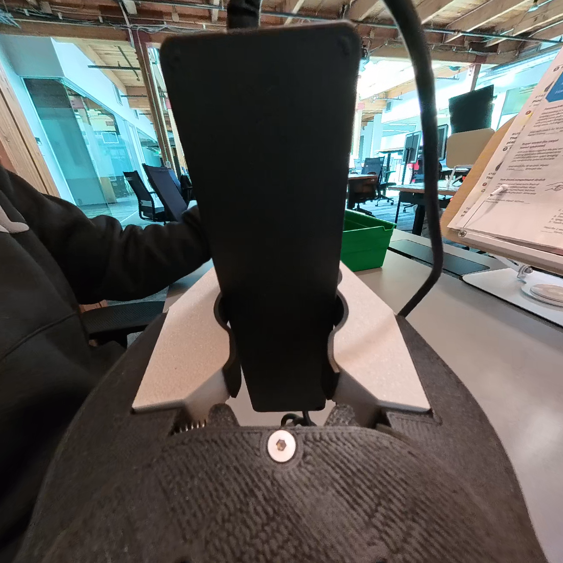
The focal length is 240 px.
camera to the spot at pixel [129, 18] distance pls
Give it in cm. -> Roughly 368 cm.
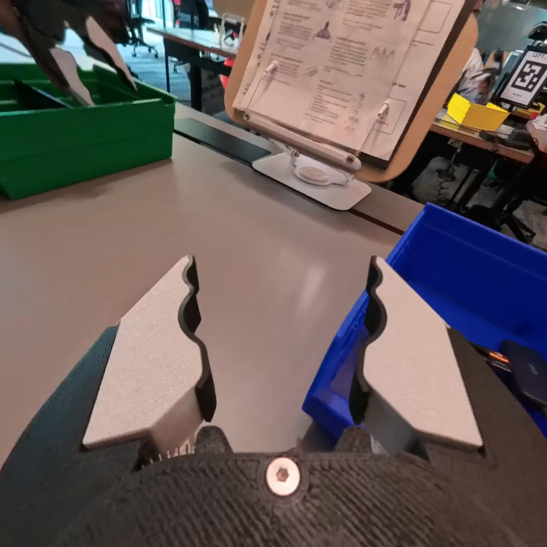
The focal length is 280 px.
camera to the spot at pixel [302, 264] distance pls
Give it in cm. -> Roughly 39 cm.
